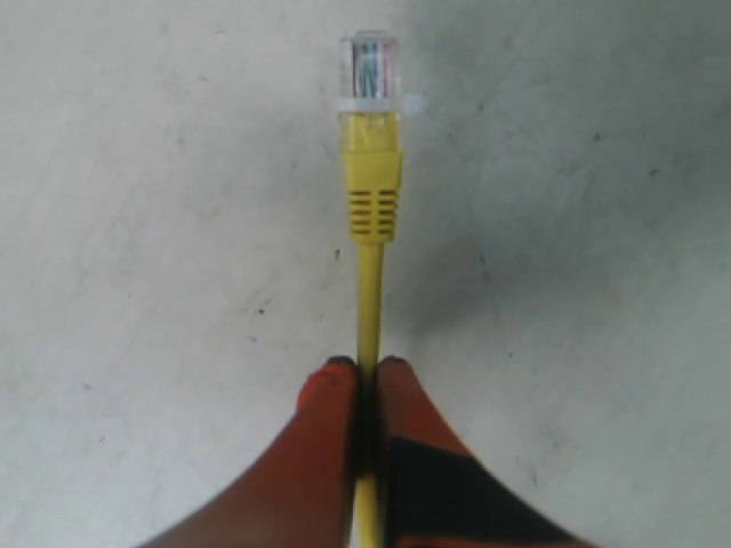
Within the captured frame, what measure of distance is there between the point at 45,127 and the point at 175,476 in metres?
0.094

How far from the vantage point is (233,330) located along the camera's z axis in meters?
0.146

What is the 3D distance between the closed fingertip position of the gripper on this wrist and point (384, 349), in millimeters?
29

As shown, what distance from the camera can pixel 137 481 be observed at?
0.474 feet

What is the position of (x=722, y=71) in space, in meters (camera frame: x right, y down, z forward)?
(0.097, -0.048, 0.153)

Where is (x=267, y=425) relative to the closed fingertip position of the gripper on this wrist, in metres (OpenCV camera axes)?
(-0.027, 0.014, 0.027)

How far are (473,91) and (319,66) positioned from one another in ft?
0.134

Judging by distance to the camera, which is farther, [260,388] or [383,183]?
[260,388]

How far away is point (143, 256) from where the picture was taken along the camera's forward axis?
14.4cm

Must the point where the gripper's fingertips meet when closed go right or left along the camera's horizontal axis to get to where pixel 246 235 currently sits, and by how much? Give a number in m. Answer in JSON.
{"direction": "left", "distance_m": 0.032}

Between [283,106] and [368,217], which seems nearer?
[368,217]

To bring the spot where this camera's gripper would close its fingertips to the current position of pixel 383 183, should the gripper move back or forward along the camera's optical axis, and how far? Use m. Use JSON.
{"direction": "back", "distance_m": 0.018}

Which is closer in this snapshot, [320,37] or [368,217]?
[368,217]

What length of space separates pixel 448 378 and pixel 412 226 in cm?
4.1

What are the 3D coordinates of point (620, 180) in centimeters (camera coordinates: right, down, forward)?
(6.9, -1.8, 15.2)

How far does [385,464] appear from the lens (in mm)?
84

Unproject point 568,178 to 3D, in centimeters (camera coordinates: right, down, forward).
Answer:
(5.5, -1.9, 15.1)

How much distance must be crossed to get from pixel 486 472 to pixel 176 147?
0.109 meters

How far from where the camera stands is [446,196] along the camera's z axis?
0.148 meters

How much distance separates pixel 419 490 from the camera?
71mm

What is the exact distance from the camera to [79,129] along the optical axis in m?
0.142

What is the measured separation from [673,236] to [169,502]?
0.492 ft

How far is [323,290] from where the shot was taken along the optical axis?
147mm

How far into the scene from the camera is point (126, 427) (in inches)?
5.67

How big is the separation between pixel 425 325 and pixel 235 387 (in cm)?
5.2
